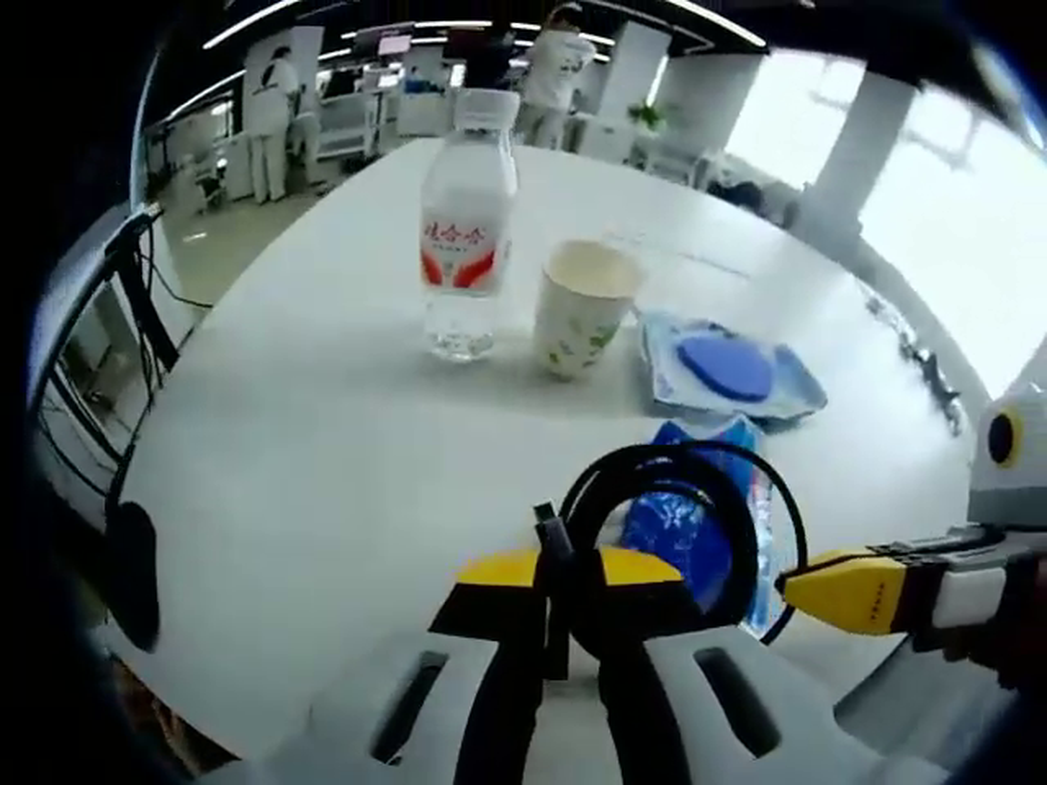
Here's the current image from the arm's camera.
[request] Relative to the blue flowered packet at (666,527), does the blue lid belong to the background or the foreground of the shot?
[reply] the background
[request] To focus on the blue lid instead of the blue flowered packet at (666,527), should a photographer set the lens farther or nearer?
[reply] farther
